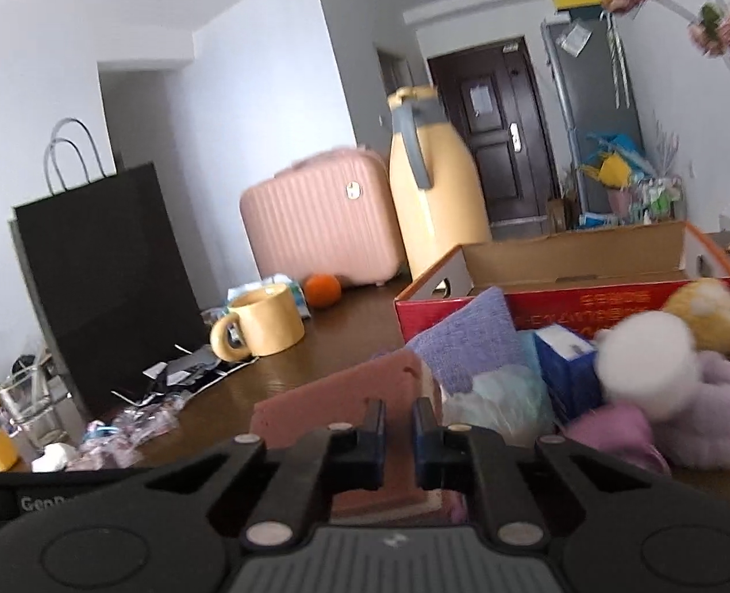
Verify: pixel (714, 409) has smaller depth from the camera than pixel (162, 120). yes
Verify: pixel (520, 23) has smaller depth from the camera than pixel (555, 386). no
Verify: pixel (206, 287) has smaller depth from the camera than pixel (96, 62). no
Is the camera more than 5.5 metres away from pixel (188, 251)? no
What's the distance between pixel (96, 62) and pixel (162, 120) in meters? 1.25 metres
Can you estimate how far pixel (714, 409) is from pixel (206, 287) in meters? 4.36 metres
dist pixel (555, 386) to pixel (520, 23) in meters? 4.93 metres
